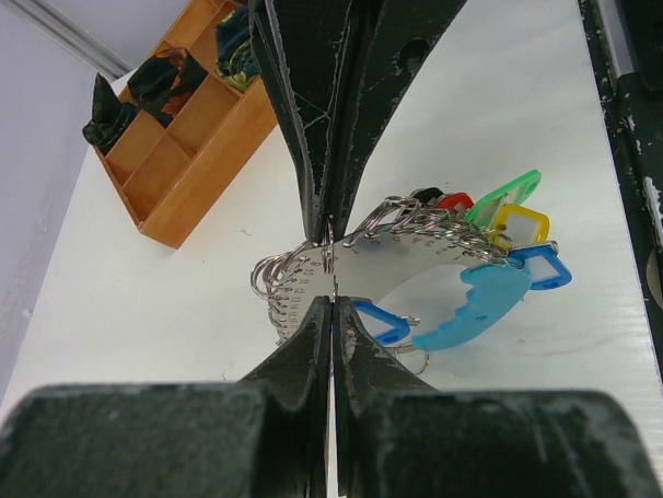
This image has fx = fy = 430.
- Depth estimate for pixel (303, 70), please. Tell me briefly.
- Depth: 10.4 centimeters.
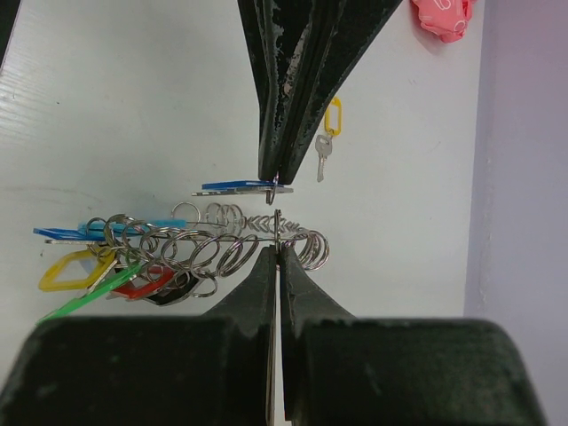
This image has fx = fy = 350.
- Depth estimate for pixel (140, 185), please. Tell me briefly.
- Depth: 25.8 centimeters.
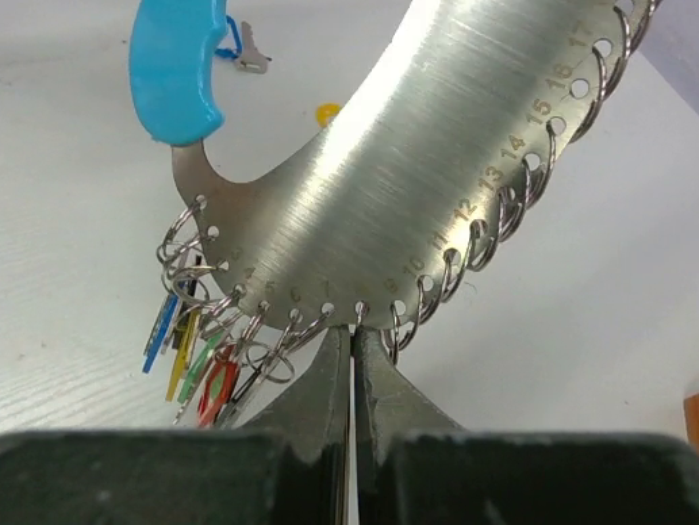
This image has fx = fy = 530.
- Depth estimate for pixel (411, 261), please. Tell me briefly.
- Depth: 13.9 centimeters.
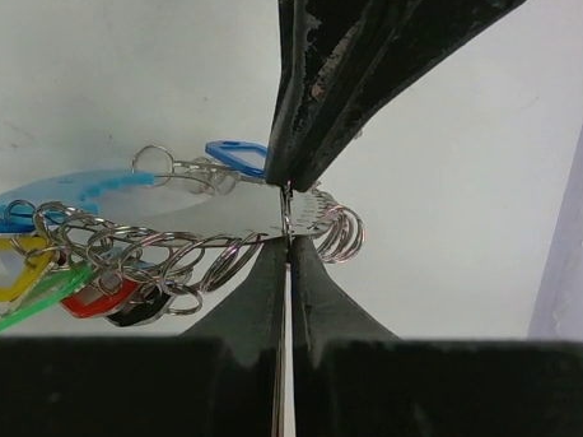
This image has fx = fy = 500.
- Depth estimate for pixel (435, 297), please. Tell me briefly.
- Depth: 48.2 centimeters.
